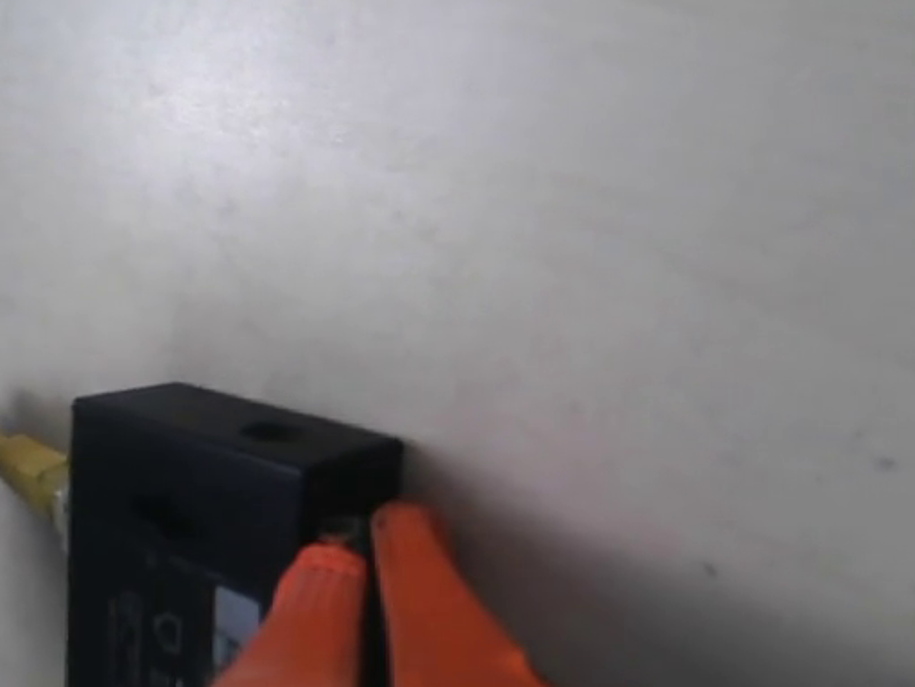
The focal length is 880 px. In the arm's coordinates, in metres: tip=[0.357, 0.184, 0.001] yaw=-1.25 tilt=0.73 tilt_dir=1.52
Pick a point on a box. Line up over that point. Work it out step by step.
Box: pixel (178, 490)
Spot straight below the gripper: (427, 568)
Gap right in the picture ≈ -0.026 m
Gap up in the picture ≈ 0.012 m
Picture right, in the arm's axes = (cos(yaw), sin(yaw)) = (cos(-1.25), sin(-1.25)) = (0.315, -0.949)
Picture up, in the arm's axes = (-sin(yaw), cos(yaw)) = (0.949, 0.315)
Move = gap right · picture right + gap up · picture up = -0.026 · (0.315, -0.949) + 0.012 · (0.949, 0.315) = (0.003, 0.028) m
Target = tip + move = (0.357, 0.184) + (0.003, 0.028) = (0.360, 0.212) m
Length of the move = √(0.003² + 0.028²) = 0.028 m
Already lined up (within 0.02 m)? 0.028 ≥ 0.02, so no
